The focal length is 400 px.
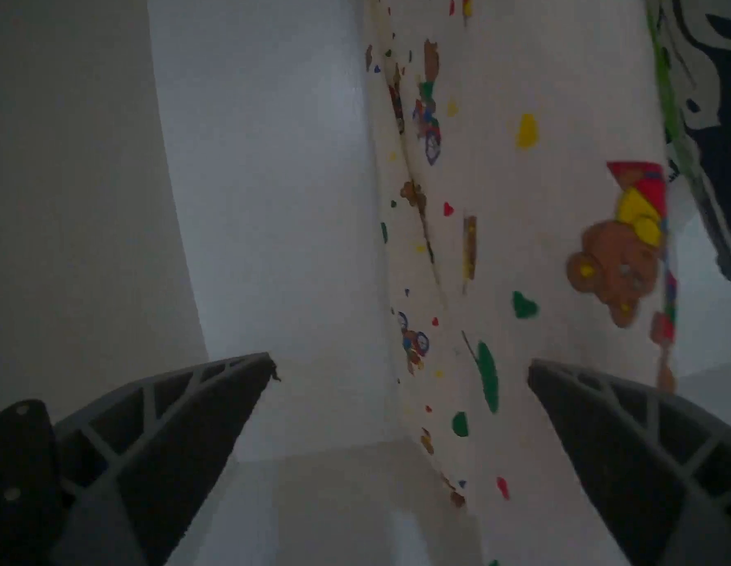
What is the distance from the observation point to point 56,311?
1.118 ft

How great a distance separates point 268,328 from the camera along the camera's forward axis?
622 mm

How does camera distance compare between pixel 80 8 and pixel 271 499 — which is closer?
pixel 80 8

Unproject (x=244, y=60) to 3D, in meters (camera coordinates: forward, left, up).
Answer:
(0.525, 0.173, 0.308)

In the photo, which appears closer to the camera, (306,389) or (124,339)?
(124,339)

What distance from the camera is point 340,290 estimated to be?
1.987ft

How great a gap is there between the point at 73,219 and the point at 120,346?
0.476 feet

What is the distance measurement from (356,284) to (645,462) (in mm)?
543

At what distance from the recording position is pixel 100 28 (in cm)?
40.2

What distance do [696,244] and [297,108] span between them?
2.315 feet

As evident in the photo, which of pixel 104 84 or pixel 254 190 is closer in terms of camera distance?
pixel 104 84

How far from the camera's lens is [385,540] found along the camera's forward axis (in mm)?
493

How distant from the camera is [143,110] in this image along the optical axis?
0.499m

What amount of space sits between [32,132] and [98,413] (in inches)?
14.79

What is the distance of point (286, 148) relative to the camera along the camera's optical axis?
1.827ft

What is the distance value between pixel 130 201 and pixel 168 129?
0.474 feet

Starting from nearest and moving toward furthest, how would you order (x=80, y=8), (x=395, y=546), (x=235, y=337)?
(x=80, y=8), (x=395, y=546), (x=235, y=337)

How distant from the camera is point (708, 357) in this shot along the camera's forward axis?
0.657m

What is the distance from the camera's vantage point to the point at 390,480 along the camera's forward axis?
23.79 inches

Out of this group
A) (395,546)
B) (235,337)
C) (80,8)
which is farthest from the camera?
(235,337)

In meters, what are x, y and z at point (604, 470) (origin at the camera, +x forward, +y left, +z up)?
(0.077, -0.050, -0.041)

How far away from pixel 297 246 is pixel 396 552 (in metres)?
0.423

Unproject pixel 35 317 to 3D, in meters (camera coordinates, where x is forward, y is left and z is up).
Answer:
(0.314, 0.279, -0.032)
